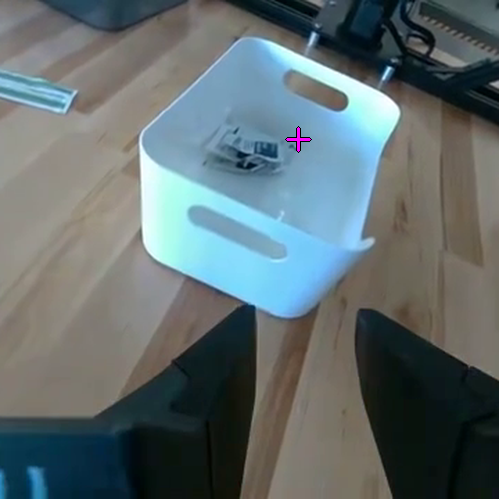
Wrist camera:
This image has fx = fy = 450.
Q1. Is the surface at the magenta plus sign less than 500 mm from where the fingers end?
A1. Yep.

